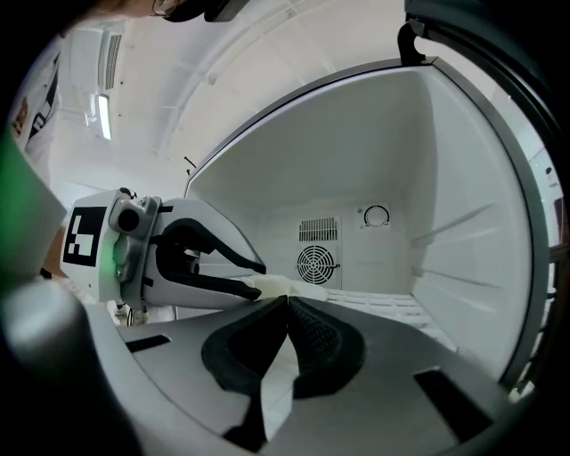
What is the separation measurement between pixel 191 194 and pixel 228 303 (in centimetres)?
27.8

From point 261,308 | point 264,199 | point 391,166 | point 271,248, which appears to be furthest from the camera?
point 271,248

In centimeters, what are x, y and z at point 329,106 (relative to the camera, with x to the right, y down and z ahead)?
(4.1, -11.6, 9.9)

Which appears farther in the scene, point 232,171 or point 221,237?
point 232,171

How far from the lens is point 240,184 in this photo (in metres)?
0.25

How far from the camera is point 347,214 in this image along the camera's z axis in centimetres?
26.5

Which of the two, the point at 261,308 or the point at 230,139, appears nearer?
the point at 261,308

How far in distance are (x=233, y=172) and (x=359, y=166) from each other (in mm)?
201

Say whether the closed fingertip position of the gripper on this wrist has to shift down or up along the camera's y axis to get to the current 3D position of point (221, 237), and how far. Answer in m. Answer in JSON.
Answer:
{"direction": "up", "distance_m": 0.046}

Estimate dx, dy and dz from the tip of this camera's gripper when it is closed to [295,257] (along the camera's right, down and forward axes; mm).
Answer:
(30, 22, 223)

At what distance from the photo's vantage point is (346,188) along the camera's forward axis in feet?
0.73

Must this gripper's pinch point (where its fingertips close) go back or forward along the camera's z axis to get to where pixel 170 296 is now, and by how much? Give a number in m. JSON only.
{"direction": "back", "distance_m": 0.032}

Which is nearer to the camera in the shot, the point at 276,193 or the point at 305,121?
the point at 305,121

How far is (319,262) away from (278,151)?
23.3 cm

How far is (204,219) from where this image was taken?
0.10 m

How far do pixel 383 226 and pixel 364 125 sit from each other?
183 mm

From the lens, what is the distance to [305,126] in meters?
0.13

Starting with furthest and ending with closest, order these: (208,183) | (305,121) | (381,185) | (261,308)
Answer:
(208,183)
(381,185)
(305,121)
(261,308)

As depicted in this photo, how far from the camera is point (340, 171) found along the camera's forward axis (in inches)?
7.31

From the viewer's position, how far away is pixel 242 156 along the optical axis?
179 mm

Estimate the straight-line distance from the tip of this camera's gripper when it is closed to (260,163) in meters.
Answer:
0.18

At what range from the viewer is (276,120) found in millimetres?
123

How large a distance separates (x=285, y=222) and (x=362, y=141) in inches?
10.60

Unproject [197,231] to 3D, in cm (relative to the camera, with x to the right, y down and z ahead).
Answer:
(-7.0, 0.3, 9.5)

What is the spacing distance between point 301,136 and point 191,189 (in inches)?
10.15

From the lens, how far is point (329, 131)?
4.97 inches

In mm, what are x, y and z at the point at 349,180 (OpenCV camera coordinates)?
(104, -78, 201)
